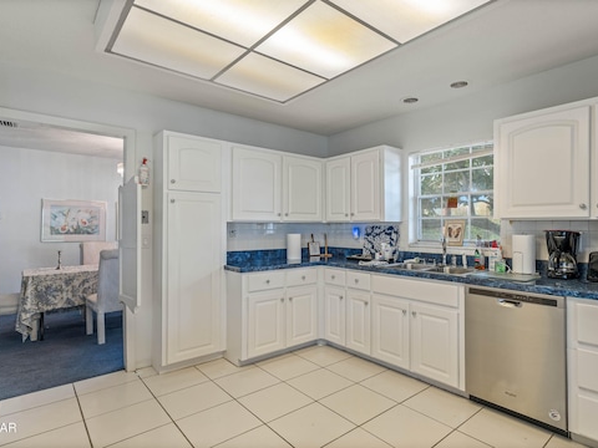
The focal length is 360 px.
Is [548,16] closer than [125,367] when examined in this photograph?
Yes

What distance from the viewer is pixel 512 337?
2.23 m

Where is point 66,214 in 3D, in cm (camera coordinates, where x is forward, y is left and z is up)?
(616, 372, 15)

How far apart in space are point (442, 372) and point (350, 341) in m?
0.99

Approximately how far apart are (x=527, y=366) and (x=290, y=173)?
2.79 m

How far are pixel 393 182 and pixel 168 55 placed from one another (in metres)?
2.29

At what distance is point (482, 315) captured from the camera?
239 cm

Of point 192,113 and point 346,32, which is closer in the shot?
point 346,32

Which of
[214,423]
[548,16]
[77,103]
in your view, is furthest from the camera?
[77,103]

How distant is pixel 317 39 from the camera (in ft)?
7.11

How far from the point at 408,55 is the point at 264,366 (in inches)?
112

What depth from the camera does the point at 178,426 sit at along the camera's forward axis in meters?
2.38

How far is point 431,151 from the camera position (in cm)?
351

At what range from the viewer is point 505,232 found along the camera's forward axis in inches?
113

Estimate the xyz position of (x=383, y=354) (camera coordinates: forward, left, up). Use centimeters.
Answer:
(313, -76, -116)

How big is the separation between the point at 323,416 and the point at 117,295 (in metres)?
2.97

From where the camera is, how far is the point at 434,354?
2.72 meters

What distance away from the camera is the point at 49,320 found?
5.34 meters

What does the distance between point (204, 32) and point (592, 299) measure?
270cm

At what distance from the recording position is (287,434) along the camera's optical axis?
2218mm

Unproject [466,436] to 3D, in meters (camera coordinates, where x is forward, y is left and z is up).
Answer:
(2.09, -1.02, -1.29)

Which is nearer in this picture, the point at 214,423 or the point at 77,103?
the point at 214,423

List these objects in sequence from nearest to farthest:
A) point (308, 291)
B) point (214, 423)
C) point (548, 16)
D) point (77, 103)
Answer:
point (548, 16), point (214, 423), point (77, 103), point (308, 291)
